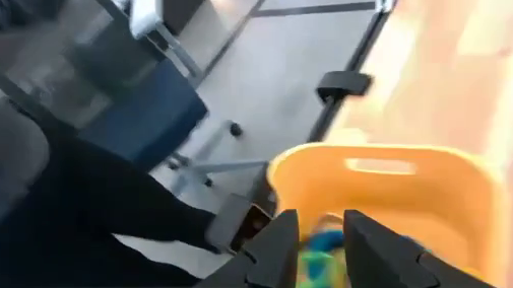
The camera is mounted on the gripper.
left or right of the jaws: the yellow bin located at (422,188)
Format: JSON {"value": "right"}
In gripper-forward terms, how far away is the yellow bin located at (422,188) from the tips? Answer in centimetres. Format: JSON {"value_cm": 10.1}
